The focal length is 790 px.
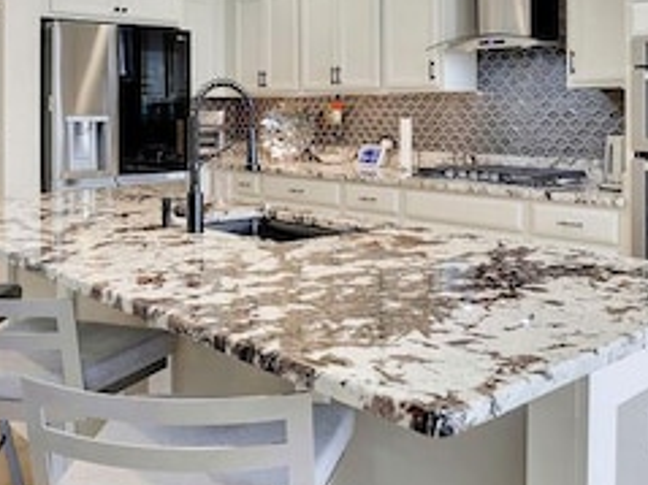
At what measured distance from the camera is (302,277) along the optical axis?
1.63 meters

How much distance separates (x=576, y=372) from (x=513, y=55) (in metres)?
3.43

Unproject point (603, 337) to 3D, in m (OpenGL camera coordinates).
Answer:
(0.42, -0.14, -1.19)

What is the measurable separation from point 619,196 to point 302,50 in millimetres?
2437

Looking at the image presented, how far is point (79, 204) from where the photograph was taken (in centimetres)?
276

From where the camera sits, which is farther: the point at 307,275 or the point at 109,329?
the point at 109,329

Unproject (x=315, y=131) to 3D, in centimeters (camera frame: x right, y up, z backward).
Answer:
(-5, 81, -555)

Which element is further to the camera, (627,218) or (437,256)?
(627,218)

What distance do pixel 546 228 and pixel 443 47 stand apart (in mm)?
1275

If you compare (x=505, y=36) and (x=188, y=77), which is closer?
(x=505, y=36)

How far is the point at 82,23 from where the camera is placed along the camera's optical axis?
4569 mm

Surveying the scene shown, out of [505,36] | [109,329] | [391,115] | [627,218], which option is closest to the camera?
[109,329]

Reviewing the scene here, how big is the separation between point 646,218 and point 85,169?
3.12 m

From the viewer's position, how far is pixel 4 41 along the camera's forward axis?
170 inches

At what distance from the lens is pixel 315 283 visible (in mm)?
1582

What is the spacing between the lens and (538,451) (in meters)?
1.24

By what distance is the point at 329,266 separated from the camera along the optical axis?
1733 mm

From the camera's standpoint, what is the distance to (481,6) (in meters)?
3.89

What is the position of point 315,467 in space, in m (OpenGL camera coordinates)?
(-0.01, -0.32, -1.23)

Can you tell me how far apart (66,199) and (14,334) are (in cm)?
145

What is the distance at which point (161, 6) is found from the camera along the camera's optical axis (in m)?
4.92

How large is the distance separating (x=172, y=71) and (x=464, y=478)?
4135 millimetres

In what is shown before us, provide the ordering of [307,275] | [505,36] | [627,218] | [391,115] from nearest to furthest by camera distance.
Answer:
[307,275]
[627,218]
[505,36]
[391,115]
